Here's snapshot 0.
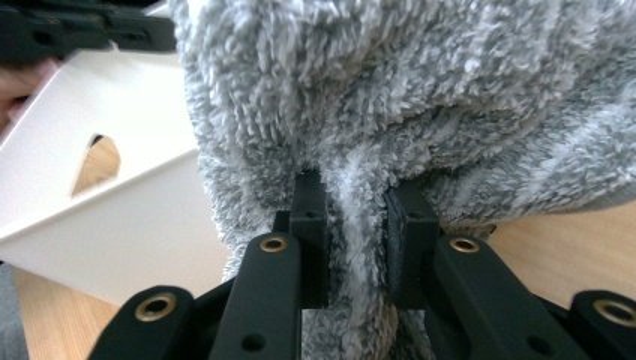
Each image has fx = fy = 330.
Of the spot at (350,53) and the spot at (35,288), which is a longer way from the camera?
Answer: The spot at (35,288).
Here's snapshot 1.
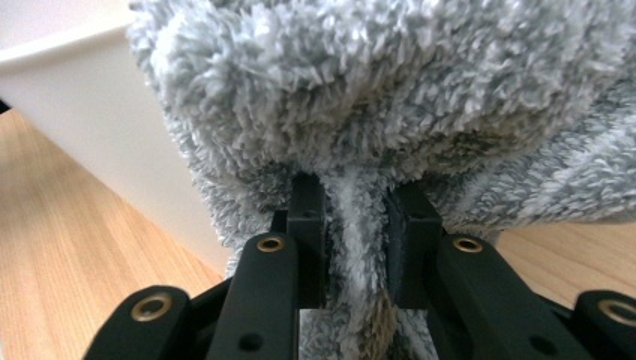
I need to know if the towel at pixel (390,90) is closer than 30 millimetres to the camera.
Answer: No.
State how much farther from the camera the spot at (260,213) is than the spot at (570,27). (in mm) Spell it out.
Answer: Twenty-seven millimetres.
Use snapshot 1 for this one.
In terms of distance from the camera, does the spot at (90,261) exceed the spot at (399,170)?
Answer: Yes.
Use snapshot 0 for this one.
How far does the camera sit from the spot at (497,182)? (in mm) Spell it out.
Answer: Eighty-seven millimetres.
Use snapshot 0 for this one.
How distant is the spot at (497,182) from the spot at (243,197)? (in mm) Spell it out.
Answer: Sixty-nine millimetres.
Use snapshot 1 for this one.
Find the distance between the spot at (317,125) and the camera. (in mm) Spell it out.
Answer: Seventy-seven millimetres.
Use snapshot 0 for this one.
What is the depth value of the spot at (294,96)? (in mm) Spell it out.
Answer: Seventy-three millimetres.
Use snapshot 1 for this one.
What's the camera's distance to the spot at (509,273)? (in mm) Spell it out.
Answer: Sixty millimetres.
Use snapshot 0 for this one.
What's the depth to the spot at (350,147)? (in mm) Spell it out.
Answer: Eighty-four millimetres.
